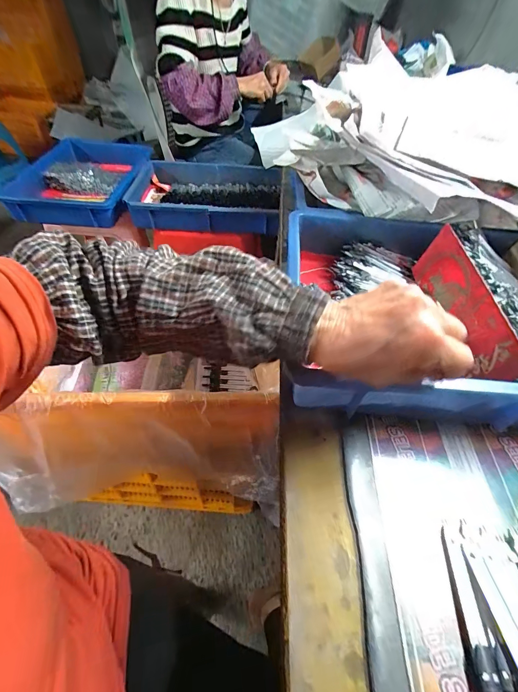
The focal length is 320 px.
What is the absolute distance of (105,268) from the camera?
25.5cm

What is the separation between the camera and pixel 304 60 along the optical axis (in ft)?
4.646

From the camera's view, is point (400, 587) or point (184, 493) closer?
point (400, 587)

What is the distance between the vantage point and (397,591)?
9.29 inches

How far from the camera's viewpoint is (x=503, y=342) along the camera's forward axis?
0.304 metres

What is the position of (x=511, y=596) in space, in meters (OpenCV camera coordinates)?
(0.184, 0.182, 0.232)

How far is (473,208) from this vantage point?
1.375 feet

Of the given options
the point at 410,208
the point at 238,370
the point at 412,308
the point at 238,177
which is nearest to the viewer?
the point at 412,308

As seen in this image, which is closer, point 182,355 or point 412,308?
point 412,308

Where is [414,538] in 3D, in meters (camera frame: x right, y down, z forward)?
(0.128, 0.157, 0.261)

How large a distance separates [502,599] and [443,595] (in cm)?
4.0

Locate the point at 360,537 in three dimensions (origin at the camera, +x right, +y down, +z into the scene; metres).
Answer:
(0.082, 0.154, 0.257)

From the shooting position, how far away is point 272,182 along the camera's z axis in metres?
0.958

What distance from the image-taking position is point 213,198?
0.935 m

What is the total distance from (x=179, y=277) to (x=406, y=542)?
28.0 cm

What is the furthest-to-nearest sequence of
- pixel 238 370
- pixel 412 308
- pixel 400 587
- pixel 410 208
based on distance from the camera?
pixel 238 370 > pixel 410 208 > pixel 400 587 > pixel 412 308

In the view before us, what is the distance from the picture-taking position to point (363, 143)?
0.393 metres

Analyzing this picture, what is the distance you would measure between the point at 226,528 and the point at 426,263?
30.14 inches

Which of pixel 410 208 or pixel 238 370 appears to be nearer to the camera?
pixel 410 208

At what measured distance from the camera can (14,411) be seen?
0.441 meters

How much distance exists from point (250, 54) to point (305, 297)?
4.154 feet

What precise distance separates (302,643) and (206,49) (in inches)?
50.65

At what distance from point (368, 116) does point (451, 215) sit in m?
0.182
